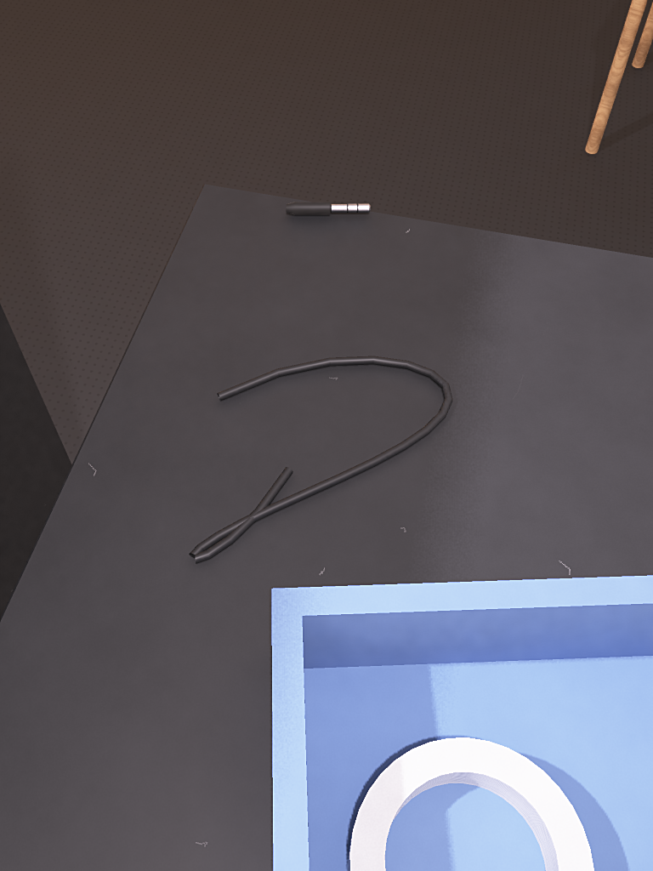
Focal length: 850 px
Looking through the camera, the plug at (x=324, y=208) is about 0.63 meters away.
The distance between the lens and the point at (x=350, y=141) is 1.95 meters.
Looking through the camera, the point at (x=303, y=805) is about 0.34 meters away.
